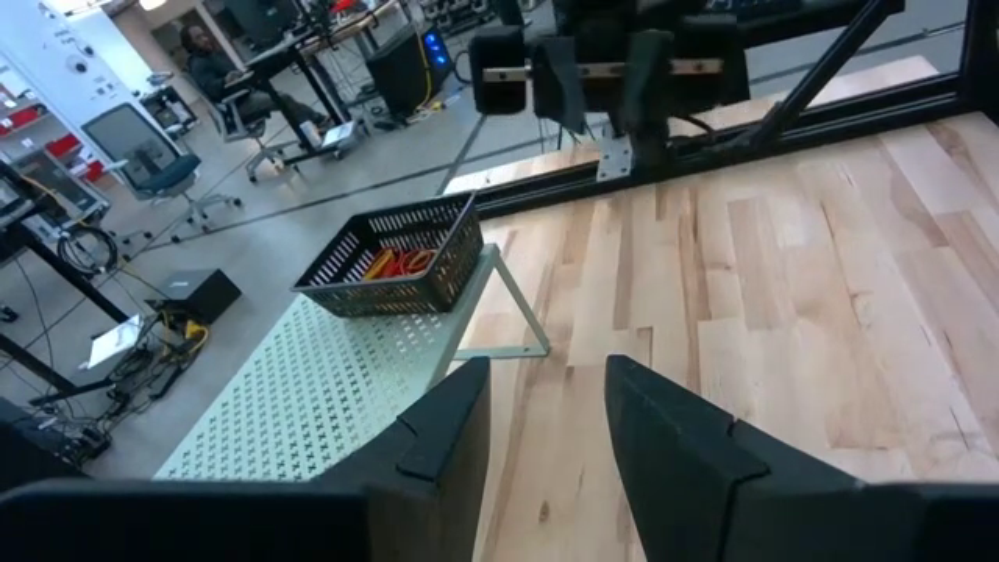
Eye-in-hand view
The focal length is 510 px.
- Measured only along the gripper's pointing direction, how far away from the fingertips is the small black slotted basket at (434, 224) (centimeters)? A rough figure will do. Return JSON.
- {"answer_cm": 37}
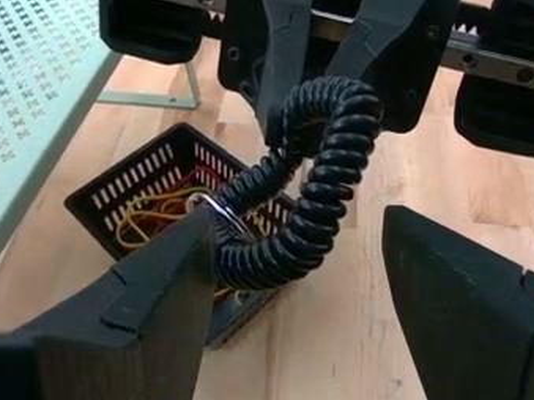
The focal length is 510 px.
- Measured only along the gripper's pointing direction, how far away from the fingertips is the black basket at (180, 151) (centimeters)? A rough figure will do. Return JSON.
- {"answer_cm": 30}
